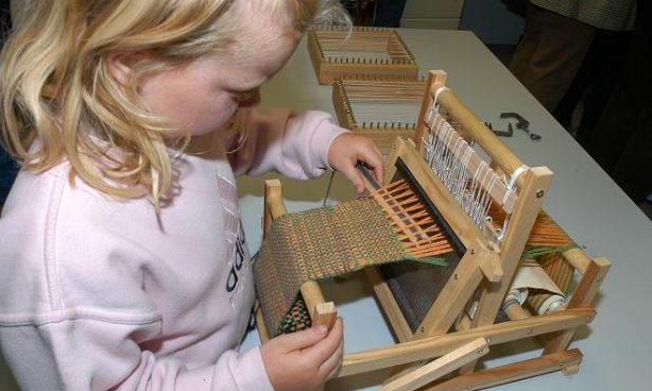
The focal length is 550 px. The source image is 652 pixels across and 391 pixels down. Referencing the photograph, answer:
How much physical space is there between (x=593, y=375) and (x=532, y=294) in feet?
0.53

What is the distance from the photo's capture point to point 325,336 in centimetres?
70

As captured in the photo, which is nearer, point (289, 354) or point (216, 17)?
point (216, 17)

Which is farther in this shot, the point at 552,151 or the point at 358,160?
the point at 552,151

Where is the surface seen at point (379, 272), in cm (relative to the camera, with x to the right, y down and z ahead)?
(9, 13, 94)

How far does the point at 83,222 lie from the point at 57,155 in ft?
0.26

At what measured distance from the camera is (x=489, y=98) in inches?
62.7

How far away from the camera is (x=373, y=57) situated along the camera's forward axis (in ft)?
5.25

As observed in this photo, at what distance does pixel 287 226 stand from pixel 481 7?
3318 millimetres

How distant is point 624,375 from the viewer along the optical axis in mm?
904

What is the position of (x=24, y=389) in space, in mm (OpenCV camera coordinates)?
(-347, 224, 634)

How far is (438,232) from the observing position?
0.82 metres

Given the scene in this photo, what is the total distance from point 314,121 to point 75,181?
56 centimetres

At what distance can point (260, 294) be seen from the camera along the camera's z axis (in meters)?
0.86

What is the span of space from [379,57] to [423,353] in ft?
3.42

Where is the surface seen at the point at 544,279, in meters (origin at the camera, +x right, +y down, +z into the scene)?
(0.34, 0.13, 0.87)

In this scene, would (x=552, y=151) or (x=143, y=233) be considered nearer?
(x=143, y=233)

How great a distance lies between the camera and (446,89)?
0.86 m

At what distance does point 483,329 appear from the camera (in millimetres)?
796

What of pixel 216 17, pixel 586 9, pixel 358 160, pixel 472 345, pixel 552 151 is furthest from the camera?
pixel 586 9

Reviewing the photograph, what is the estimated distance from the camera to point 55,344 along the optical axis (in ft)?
1.84

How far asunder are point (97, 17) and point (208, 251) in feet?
1.08

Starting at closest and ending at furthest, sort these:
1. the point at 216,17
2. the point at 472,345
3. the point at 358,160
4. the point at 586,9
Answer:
1. the point at 216,17
2. the point at 472,345
3. the point at 358,160
4. the point at 586,9
